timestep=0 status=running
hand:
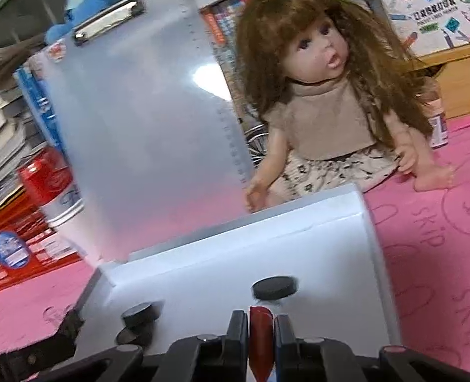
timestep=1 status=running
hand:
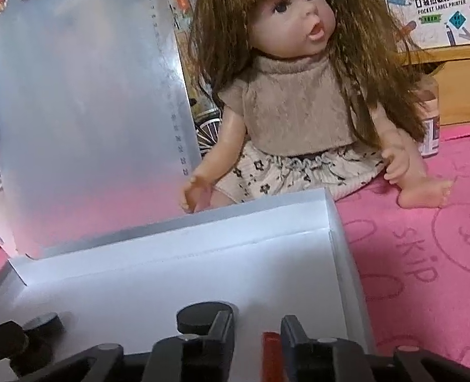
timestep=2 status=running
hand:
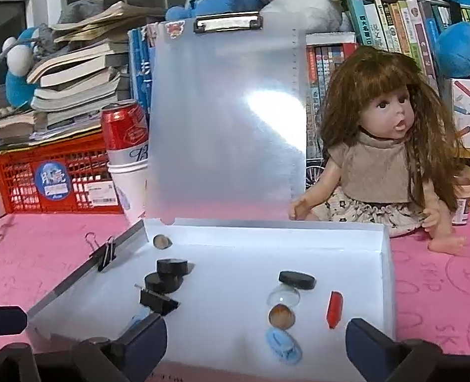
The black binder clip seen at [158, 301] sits 32.7 cm from the camera.
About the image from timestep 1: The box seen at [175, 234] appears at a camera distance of 27.9 cm.
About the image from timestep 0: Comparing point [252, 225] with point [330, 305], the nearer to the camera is point [330, 305].
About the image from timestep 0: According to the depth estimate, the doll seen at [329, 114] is 35.7 cm from the camera.
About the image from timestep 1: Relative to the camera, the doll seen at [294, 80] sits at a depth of 28.0 cm.
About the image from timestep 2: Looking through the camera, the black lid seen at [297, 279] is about 33.1 cm away.
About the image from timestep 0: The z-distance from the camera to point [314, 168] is 40.4 cm.
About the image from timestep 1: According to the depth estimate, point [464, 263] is 19.8 cm from the camera.
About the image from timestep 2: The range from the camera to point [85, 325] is 31.8 cm.
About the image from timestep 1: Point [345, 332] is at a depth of 18.1 cm.
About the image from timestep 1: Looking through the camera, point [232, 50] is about 27.4 cm away.
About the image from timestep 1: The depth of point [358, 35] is 26.2 cm.
